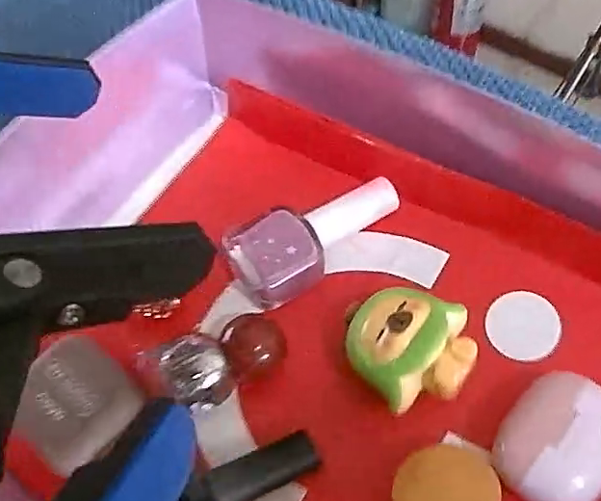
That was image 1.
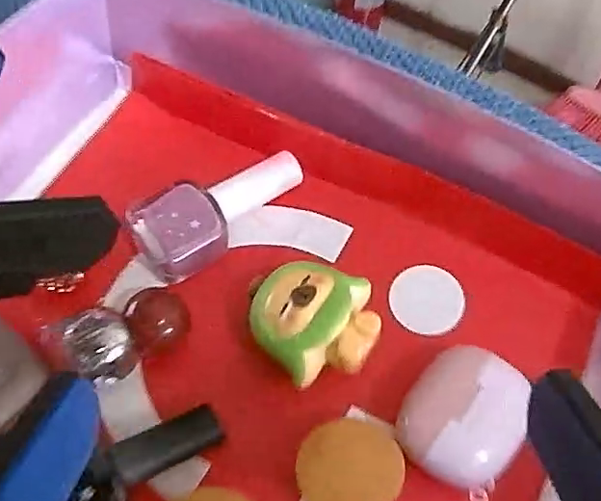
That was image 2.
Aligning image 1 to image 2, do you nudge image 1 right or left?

left

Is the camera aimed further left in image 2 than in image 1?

no

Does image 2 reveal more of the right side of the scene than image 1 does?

yes

